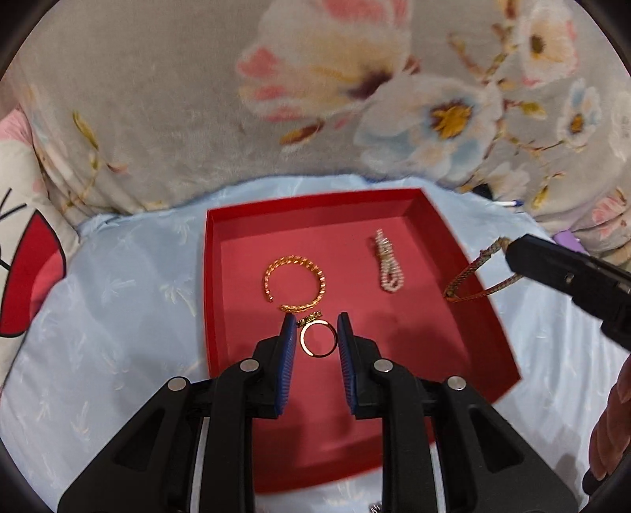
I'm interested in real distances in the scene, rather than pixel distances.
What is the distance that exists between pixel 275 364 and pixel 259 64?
25.3 centimetres

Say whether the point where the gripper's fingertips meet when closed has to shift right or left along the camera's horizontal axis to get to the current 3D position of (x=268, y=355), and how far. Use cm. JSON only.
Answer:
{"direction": "left", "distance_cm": 1.8}

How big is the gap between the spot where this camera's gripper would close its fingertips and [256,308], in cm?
10.0

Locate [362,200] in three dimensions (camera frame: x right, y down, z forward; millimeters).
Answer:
(51, -62, 258)

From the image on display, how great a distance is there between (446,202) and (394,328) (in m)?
0.215

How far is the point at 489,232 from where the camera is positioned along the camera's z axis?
0.291 metres

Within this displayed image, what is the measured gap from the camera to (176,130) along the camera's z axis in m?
0.223

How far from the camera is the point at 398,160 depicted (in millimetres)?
310

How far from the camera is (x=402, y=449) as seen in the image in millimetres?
43

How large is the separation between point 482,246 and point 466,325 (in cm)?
13.0

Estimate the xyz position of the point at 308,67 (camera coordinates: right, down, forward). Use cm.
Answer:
(-0.8, -19.1, 19.1)

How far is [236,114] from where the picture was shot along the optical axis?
22.7 cm

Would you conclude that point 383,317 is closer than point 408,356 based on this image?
No

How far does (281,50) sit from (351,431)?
346mm

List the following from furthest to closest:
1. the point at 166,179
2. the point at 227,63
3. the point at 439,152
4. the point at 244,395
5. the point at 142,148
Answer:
1. the point at 439,152
2. the point at 166,179
3. the point at 142,148
4. the point at 227,63
5. the point at 244,395

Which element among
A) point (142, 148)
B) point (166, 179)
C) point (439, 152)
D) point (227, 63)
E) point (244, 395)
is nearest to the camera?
point (244, 395)

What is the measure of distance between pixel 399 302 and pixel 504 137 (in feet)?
1.039

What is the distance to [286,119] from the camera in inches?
9.60

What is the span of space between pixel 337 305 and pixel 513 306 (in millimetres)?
238

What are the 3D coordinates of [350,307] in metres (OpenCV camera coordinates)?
(0.032, 0.048, 0.222)

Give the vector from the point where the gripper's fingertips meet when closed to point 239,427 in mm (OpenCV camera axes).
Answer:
(-20, 10, -81)

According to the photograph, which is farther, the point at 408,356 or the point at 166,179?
the point at 166,179

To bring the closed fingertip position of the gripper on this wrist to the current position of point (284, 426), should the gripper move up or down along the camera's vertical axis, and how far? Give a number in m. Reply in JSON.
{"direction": "down", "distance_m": 0.099}

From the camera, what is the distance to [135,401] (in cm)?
14.5

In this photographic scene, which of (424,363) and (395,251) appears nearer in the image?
(424,363)

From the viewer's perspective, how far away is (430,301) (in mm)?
232

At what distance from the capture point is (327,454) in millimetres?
144
